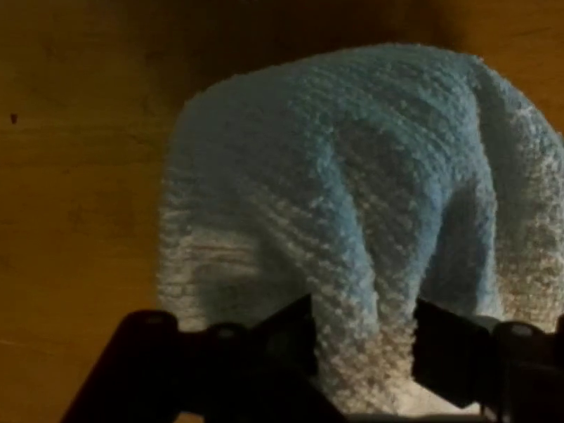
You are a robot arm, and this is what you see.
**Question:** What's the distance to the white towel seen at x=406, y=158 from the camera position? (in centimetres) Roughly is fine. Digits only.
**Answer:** 14

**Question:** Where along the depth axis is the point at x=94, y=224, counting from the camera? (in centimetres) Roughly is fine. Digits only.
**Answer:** 33

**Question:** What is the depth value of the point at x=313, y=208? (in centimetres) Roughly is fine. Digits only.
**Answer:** 14

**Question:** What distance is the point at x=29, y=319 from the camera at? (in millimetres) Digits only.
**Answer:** 356

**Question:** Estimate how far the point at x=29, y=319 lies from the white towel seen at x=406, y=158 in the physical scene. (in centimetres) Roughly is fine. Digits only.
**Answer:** 31

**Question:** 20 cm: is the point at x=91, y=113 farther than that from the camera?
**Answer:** yes

